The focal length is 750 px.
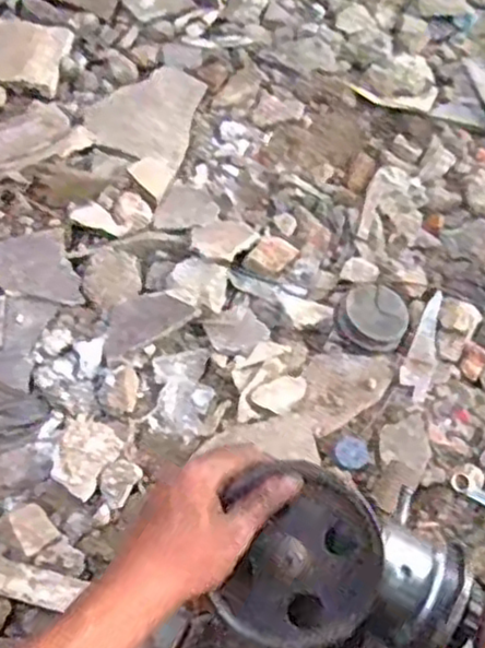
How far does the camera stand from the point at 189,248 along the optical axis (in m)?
0.775

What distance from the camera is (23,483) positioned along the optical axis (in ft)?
2.148

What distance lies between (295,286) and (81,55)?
39.3cm

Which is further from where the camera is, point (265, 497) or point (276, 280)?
point (276, 280)

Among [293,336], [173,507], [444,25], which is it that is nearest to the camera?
[173,507]

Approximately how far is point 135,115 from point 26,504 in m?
0.462

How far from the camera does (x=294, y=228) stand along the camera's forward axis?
0.804m

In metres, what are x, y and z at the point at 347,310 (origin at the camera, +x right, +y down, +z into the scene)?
(0.103, -0.012, 0.730)

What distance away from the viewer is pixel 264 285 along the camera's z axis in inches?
30.25

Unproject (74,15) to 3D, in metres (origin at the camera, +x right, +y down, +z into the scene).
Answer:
(-0.206, -0.379, 0.941)

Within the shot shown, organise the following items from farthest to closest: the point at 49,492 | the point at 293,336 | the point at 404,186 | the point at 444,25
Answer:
the point at 444,25 > the point at 404,186 > the point at 293,336 > the point at 49,492

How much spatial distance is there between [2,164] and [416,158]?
46.0cm

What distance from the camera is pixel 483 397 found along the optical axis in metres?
0.720

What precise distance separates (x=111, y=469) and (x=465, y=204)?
0.479 metres

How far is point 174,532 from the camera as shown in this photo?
1.484ft

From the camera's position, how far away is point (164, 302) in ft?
2.356

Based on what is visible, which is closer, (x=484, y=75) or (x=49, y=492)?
(x=49, y=492)

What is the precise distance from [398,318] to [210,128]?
0.326 meters

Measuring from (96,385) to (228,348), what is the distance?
0.130 metres

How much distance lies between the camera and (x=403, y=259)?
31.42 inches

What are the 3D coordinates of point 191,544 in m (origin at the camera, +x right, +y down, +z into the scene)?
(-0.030, 0.133, 0.451)

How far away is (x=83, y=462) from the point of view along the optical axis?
2.121 ft

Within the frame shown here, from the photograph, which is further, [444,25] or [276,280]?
[444,25]
